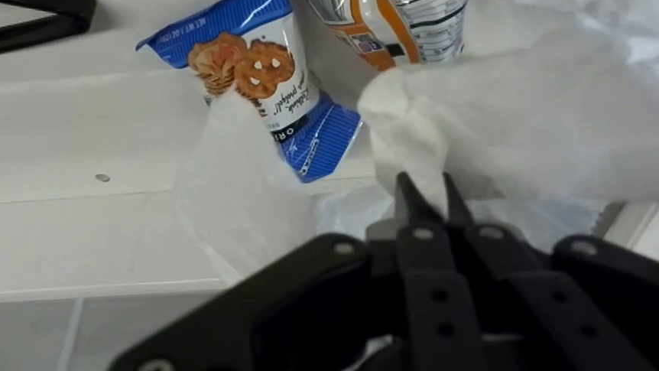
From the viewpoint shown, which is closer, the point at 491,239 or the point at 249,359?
the point at 249,359

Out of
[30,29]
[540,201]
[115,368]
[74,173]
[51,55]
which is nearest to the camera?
[115,368]

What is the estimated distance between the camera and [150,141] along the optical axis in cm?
51.1

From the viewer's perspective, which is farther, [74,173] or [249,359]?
[74,173]

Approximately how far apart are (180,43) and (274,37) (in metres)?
0.07

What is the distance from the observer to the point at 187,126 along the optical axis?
1.626 ft

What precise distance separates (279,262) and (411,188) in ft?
0.17

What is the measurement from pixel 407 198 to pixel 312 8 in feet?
0.89

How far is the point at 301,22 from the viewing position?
0.40 metres

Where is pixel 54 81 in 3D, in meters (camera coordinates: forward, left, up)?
(0.444, 0.221, 0.084)

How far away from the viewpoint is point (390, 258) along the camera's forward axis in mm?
126

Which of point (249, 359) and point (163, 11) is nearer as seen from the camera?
point (249, 359)

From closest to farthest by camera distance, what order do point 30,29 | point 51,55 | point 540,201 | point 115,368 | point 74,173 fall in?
1. point 115,368
2. point 540,201
3. point 30,29
4. point 51,55
5. point 74,173

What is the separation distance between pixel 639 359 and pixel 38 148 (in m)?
0.54

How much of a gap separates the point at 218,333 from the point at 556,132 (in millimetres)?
110

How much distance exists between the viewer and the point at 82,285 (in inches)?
20.91

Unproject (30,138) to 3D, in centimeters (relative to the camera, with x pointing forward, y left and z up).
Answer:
(50.2, 27.1, 4.3)

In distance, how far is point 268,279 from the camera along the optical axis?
0.11 m

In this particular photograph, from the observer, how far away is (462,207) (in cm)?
14.3

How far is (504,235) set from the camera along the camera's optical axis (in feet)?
0.42

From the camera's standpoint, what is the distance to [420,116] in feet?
0.54

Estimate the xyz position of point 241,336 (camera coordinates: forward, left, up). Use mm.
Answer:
(94, 14, -25)
